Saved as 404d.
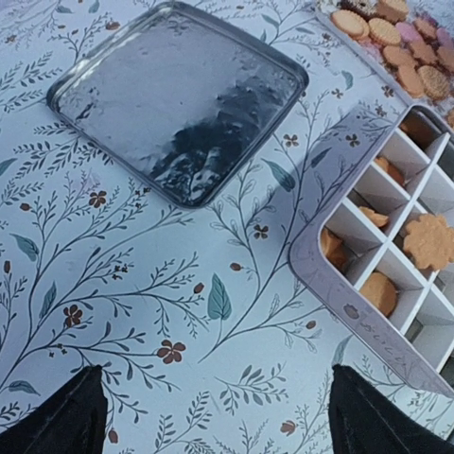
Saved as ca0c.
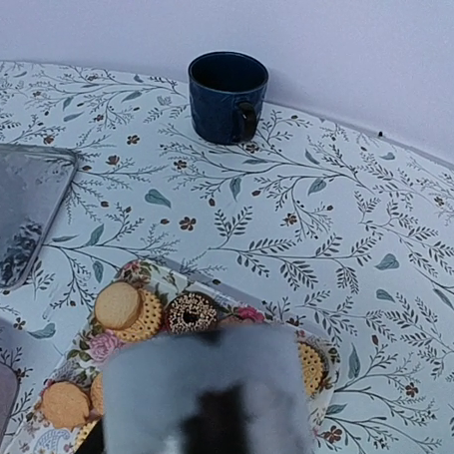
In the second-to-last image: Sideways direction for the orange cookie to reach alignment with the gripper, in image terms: left.
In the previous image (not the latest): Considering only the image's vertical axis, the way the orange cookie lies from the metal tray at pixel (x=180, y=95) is down.
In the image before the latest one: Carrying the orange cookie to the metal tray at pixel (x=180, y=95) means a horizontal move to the left in the frame.
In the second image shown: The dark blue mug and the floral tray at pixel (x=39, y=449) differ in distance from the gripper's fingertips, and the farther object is the dark blue mug.
